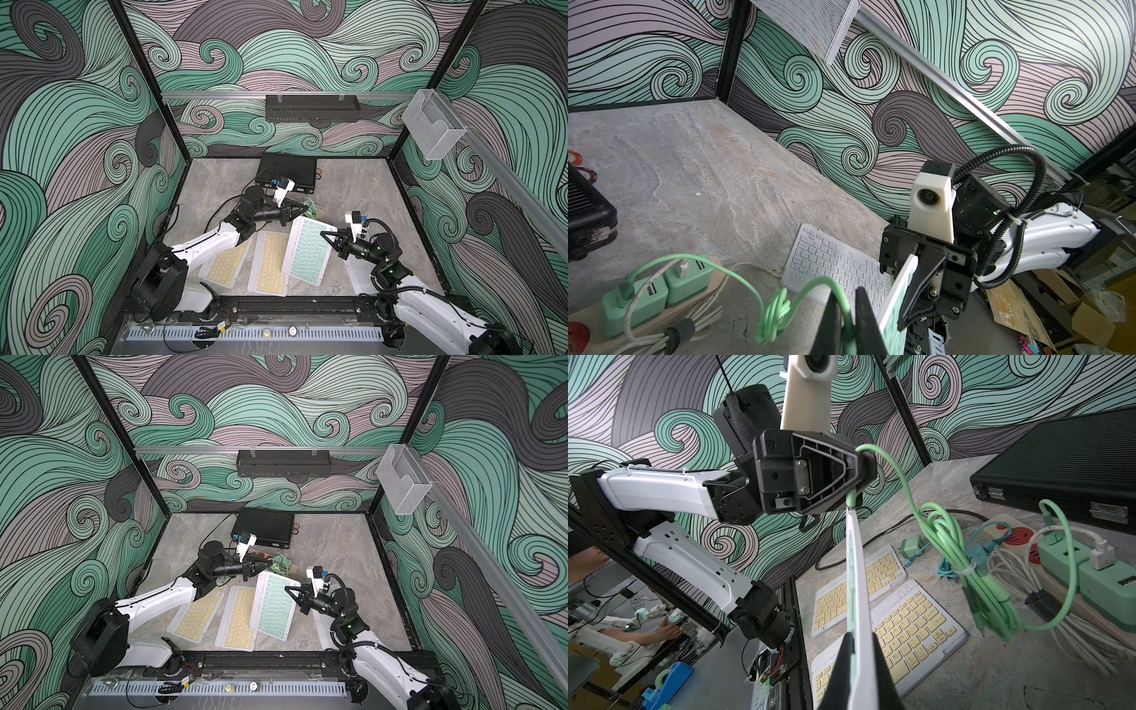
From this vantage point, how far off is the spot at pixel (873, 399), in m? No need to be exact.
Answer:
0.76 m.
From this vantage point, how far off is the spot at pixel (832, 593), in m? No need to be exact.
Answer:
0.51 m.
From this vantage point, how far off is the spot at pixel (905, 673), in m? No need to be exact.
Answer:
0.27 m.
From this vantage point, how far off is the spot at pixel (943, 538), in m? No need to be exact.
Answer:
0.12 m.
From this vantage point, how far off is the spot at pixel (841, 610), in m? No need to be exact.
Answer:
0.44 m.
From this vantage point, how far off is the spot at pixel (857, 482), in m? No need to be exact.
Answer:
0.13 m.
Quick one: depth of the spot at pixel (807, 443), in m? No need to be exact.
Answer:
0.16 m.
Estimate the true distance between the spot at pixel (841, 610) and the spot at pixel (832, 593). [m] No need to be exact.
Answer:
0.08 m.
